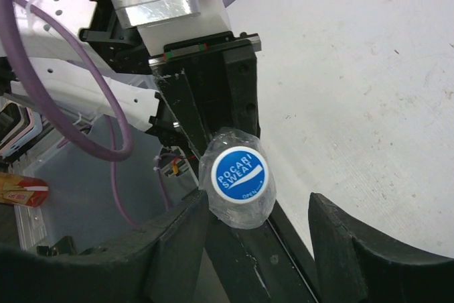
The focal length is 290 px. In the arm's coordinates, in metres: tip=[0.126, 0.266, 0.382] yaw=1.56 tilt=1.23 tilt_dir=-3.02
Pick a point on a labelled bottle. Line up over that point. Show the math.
Labelled bottle: pixel (236, 177)
Where the gripper would land: (257, 196)
Gap right in the image: about -0.005 m
Gap up in the image: about 0.007 m
Image right, in the arm's axes = (cos(yaw), sin(yaw)) = (cos(1.56), sin(1.56)) = (0.011, 1.000)
Image up, in the arm's axes = (-sin(yaw), cos(yaw)) = (-1.000, 0.011)
Move = gap right * image right + gap up * image up = -0.005 * (0.011, 1.000) + 0.007 * (-1.000, 0.011) = (-0.007, -0.005) m
New position = tip + move = (0.126, 0.266) + (-0.007, -0.005) = (0.119, 0.261) m
Distance to move = sqrt((-0.007)^2 + (-0.005)^2) = 0.009 m
Lined up already (within 0.02 m)? 0.009 < 0.02, so yes
